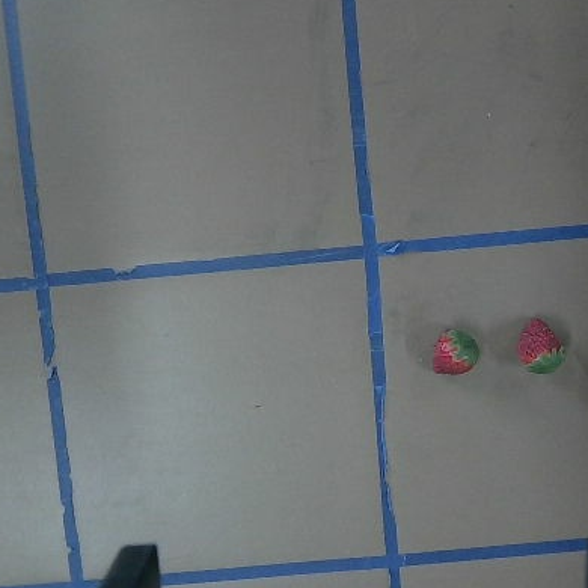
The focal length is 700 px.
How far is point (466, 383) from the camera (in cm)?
52.5
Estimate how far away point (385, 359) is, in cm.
52.3
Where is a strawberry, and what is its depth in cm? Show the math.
Pixel: (540, 347)
Endpoints: (521, 332), (557, 367)
Apparent size = √((557 - 521)² + (367 - 332)²) = 50 px
Physical size ≈ 3.4 cm
Depth = focal length × physical size / apparent size = 700 × 3.4 / 50 = 47.6 cm
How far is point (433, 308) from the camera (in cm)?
52.0
